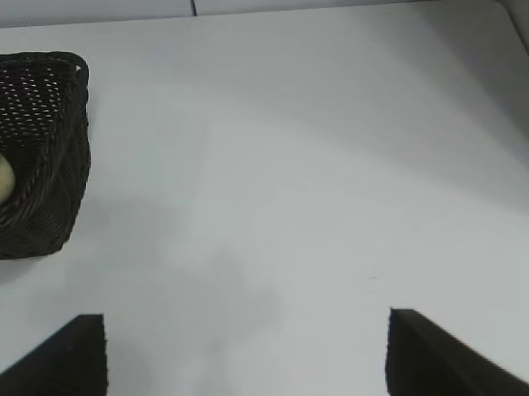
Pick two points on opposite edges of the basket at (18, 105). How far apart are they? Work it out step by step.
Actual size ≈ 18.3 cm
Edge pixels: (6, 55), (6, 258)
Size in pixels = 258 - 55 = 203 px
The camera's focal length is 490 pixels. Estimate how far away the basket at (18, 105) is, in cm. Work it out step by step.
Distance from the camera = focal length · actual size / size in pixels = 490 · 18.3 / 203 = 44.2 cm
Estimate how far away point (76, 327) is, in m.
0.107
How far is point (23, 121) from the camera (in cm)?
48.8
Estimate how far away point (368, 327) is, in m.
0.353
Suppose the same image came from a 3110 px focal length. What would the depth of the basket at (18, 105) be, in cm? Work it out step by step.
Distance from the camera = focal length · actual size / size in pixels = 3110 · 18.3 / 203 = 280.4 cm
